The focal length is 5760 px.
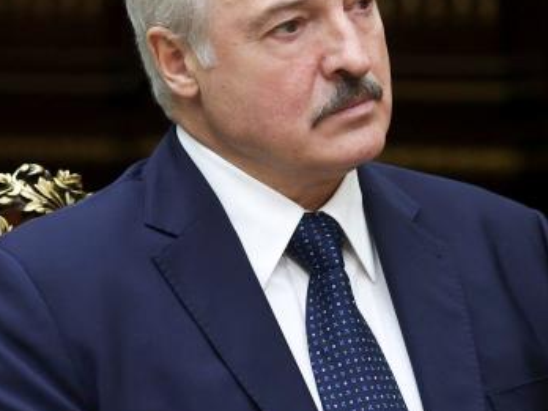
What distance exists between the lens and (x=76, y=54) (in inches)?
490

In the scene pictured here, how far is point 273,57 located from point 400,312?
0.92ft

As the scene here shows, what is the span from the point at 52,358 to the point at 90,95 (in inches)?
308

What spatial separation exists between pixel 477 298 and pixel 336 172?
0.26 m

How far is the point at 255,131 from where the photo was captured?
4.65 m

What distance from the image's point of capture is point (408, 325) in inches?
188

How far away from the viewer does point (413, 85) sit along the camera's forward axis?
1177 cm

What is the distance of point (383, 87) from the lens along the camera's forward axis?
15.2ft

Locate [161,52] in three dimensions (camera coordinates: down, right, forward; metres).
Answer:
(-0.13, -0.09, 4.74)

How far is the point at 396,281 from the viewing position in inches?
189

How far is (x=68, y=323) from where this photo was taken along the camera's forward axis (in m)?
4.55

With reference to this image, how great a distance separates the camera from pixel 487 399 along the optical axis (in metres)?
4.74

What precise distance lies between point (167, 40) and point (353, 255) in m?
0.25

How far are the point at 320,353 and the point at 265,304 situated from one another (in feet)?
0.21

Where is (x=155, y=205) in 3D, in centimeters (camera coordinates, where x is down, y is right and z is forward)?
(0, -10, 474)

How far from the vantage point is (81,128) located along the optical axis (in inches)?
483

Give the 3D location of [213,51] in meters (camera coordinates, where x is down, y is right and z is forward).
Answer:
(-0.12, -0.05, 4.65)

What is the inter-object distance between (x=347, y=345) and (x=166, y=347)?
0.18 meters
